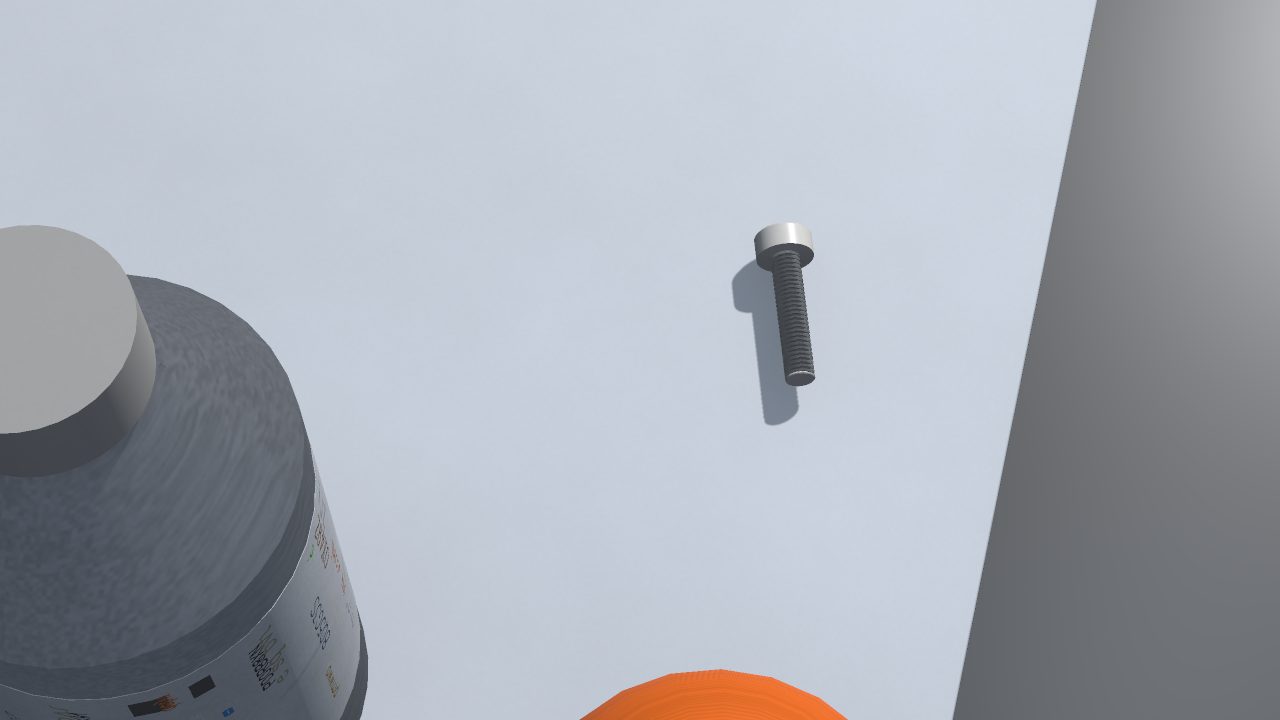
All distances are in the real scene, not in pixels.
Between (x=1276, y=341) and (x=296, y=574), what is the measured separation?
209mm

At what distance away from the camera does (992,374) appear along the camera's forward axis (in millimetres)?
422

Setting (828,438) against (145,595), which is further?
(828,438)

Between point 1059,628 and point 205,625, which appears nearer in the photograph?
point 205,625

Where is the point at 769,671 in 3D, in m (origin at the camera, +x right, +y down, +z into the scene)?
(0.023, 0.056, 0.393)

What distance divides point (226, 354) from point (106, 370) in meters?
0.036

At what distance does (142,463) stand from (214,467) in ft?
0.039

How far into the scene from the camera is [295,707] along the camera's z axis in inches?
13.68

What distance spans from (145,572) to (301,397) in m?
0.128

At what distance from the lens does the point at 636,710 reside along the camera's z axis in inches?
13.17

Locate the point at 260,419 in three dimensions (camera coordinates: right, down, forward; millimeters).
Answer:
(-53, 8, 305)

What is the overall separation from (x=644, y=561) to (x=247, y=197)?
0.112m

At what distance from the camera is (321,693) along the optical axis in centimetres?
35.6

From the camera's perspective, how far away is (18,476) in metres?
0.278

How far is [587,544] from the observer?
40.4 centimetres

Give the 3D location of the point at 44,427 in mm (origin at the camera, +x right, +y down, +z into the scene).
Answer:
(-73, 8, 268)

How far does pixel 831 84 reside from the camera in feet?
1.487

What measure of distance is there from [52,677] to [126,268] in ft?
0.483

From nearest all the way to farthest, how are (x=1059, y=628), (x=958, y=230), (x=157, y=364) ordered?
(x=157, y=364), (x=1059, y=628), (x=958, y=230)

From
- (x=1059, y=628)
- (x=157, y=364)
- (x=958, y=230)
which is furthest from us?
(x=958, y=230)

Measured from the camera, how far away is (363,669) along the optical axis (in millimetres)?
385

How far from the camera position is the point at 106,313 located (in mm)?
275

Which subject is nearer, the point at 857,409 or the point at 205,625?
the point at 205,625
